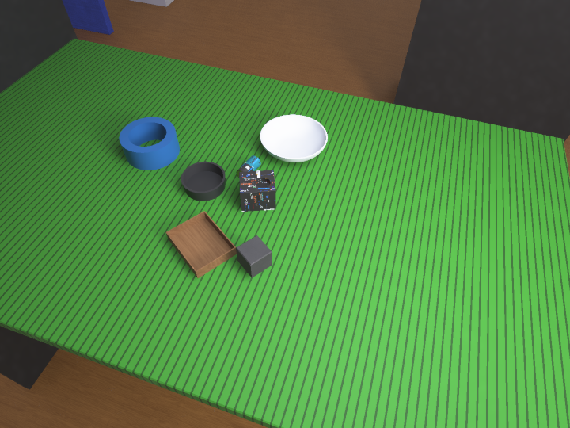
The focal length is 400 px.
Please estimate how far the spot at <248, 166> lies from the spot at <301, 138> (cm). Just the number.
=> 15.7
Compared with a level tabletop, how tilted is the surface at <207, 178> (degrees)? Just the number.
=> 0
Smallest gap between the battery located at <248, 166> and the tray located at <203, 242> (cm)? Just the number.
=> 11.4
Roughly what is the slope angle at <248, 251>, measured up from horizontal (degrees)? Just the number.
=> 0
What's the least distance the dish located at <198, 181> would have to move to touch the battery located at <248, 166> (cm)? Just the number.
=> 2.4
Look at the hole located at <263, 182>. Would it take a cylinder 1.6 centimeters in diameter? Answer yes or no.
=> Yes.
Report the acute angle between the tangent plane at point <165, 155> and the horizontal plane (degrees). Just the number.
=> 90
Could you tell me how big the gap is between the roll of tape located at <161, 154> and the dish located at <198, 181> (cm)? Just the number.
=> 5.8
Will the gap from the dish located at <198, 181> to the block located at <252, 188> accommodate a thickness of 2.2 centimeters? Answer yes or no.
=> Yes.
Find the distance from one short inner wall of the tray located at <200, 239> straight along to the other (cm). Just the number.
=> 9.8
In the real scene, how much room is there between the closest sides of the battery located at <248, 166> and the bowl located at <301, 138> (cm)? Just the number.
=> 2.4
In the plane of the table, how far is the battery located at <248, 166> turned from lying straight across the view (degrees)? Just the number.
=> 58
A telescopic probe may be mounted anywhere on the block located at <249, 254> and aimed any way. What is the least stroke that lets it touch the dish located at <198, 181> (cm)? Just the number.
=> 14.3
